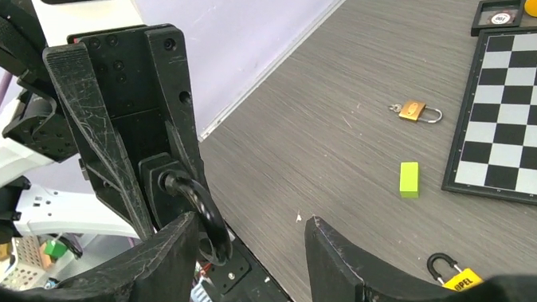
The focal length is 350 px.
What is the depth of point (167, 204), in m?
0.188
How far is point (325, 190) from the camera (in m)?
0.597
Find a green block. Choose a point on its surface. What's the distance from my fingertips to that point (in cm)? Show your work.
Where the fingertips would meet: pixel (250, 219), depth: about 14.9 cm
Green block: pixel (409, 178), depth: about 51.7 cm
Ahead = object depth - fingertip depth = 51.7 - 14.9 = 36.8 cm
Right of the fingertips: about 23.1 cm
Down from the fingertips: about -2.1 cm
Distance = sqrt(ahead^2 + right^2 + down^2) = sqrt(36.8^2 + 23.1^2 + (-2.1)^2) = 43.5 cm
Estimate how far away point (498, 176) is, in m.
0.469
